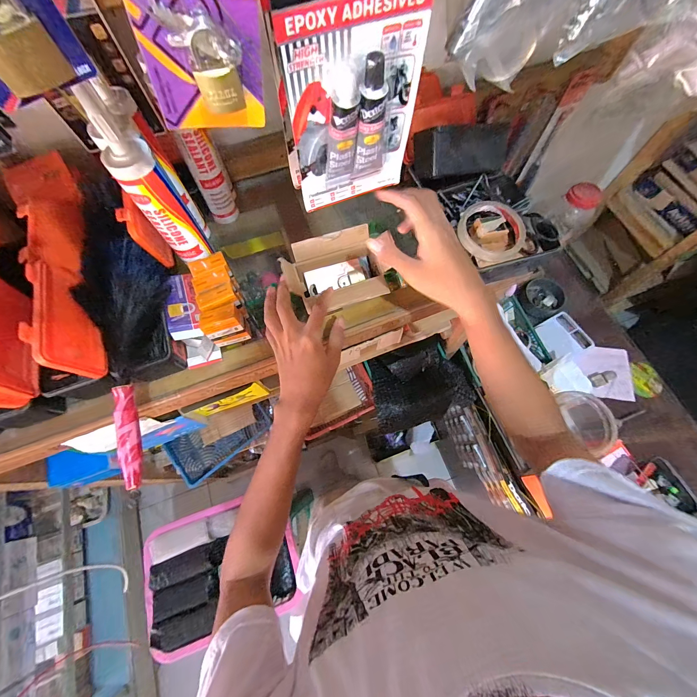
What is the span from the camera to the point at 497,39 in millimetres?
238

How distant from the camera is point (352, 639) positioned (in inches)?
9.52

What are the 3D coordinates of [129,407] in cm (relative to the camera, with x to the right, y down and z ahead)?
(-26.5, 7.1, 36.3)

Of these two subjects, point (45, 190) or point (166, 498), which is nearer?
point (45, 190)

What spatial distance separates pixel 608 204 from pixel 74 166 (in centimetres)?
161.8

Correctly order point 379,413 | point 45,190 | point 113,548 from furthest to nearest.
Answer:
point 113,548 → point 379,413 → point 45,190

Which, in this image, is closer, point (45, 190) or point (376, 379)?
point (45, 190)

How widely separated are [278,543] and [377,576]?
0.524ft

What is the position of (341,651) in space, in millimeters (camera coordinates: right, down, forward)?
(-5, 238, 236)

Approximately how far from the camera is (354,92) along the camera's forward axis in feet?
0.62

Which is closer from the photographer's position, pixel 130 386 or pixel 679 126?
pixel 130 386

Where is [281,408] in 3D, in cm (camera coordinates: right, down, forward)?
(-8.5, 7.7, 38.6)

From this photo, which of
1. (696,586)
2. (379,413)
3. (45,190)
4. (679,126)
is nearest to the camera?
(696,586)

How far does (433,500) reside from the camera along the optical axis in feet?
1.57

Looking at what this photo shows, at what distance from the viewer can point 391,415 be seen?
787mm

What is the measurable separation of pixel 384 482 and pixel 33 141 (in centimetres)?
82.0

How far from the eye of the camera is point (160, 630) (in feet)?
2.52

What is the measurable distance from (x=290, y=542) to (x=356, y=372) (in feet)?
1.70

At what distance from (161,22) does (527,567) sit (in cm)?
42.4

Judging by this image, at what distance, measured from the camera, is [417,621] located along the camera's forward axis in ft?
0.75

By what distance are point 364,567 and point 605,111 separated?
1239 millimetres

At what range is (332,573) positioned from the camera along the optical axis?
415mm

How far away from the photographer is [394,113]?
228 mm
